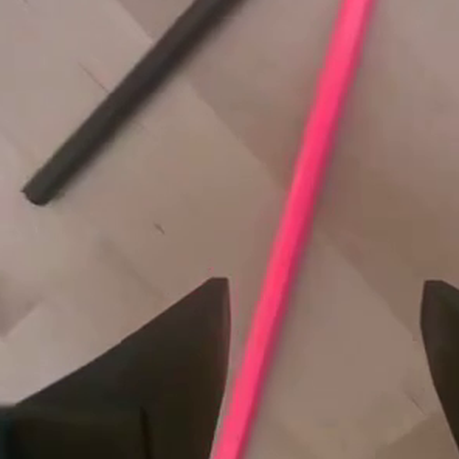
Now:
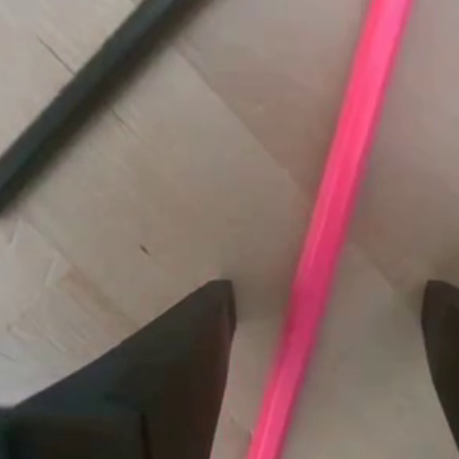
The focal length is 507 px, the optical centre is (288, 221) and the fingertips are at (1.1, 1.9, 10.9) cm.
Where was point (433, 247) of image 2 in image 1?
[382, 231]
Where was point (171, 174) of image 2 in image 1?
[179, 171]
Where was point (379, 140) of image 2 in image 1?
[338, 147]
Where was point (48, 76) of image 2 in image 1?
[89, 96]
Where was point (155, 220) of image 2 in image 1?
[167, 205]
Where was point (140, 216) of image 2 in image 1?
[155, 201]
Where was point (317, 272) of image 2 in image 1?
[285, 254]
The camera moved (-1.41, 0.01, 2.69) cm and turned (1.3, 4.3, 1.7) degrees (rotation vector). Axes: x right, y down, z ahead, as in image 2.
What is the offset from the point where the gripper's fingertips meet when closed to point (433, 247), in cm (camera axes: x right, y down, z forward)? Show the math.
In image 1: (382, 231)
Lens distortion: small
Corrected for the turn = (382, 231) rotated by (-1.3, -4.3, -1.7) degrees = (344, 240)
Parallax in x = 344 − 433 = -89 px
Pixels from centre = 344 − 288 = 56 px
Depth = (focal length × move right − pixels from centre × move ahead) / parallax = (507 × (-1.41) − 56 × 2.69) / (-89) = (-714.87 − 150.64) / (-89) = -865.51 / (-89) = 9.7 cm
Right of the camera = (x − centre x) × depth / focal length = (433 − 288) × 9.7 / 507 = 2.8 cm
Down from the camera = (y − centre y) × depth / focal length = (247 − 221) × 9.7 / 507 = 0.5 cm
Offset = (right, down, depth) − fingertips = (2.8, 0.5, 9.7) − (1.1, 1.9, 10.9) = (1.7, -1.4, -1.2) cm
Between the fingers? maybe
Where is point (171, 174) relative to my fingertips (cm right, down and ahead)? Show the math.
In image 1: (179, 171)
Lens distortion: small
Corrected for the turn = (179, 171) rotated by (-1.3, -4.3, -1.7) degrees = (137, 186)
Parallax in x = 137 − 171 = -34 px
Pixels from centre = 137 − 288 = -151 px
Depth = (focal length × move right − pixels from centre × move ahead) / parallax = (507 × (-1.41) − (-151) × 2.69) / (-34) = (-714.87 − (-406.19)) / (-34) = -308.68 / (-34) = 9.1 cm
Right of the camera = (x − centre x) × depth / focal length = (171 − 288) × 9.1 / 507 = -2.1 cm
Down from the camera = (y − centre y) × depth / focal length = (174 − 221) × 9.1 / 507 = -0.8 cm
Offset = (right, down, depth) − fingertips = (-2.1, -0.8, 9.1) − (1.1, 1.9, 10.9) = (-3.2, -2.7, -1.8) cm
Between the fingers? no
